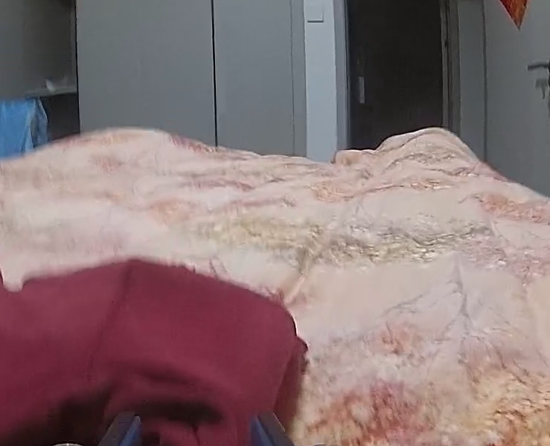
Prompt: Find the depth of the surface at (232, 400). (Unit: metres) Number only.
Response: 0.18

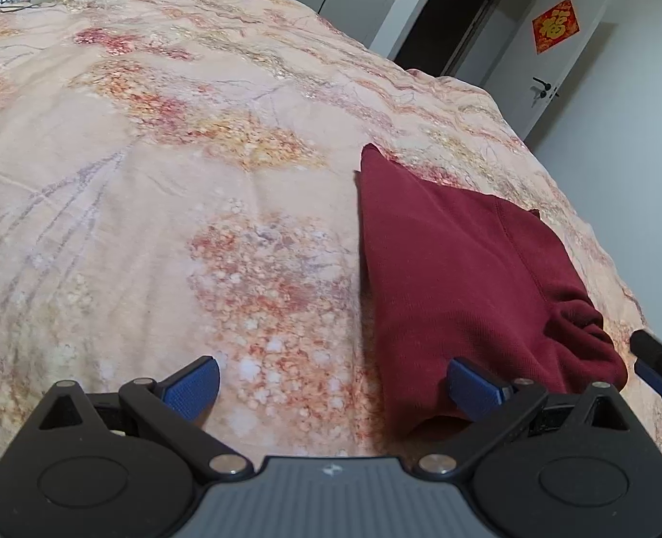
Prompt: Find the depth of the surface at (150, 85). (Unit: metres) Number only.
Response: 0.30

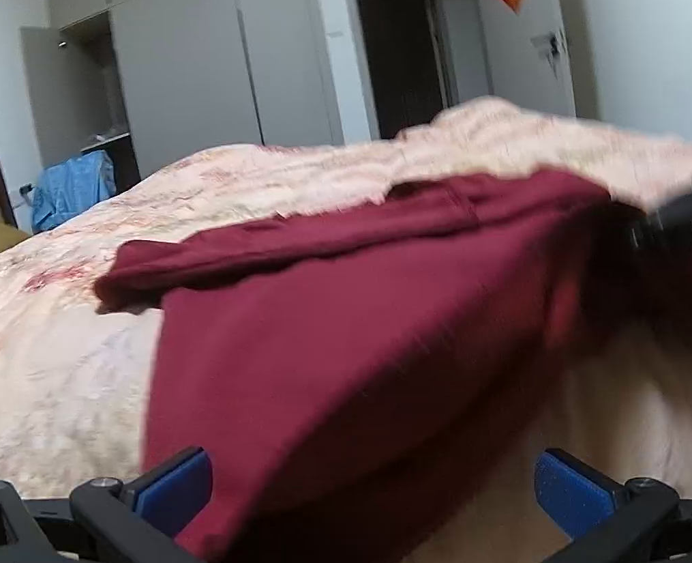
Prompt: Find the depth of the surface at (320, 103). (Unit: metres) Number only.
Response: 2.98

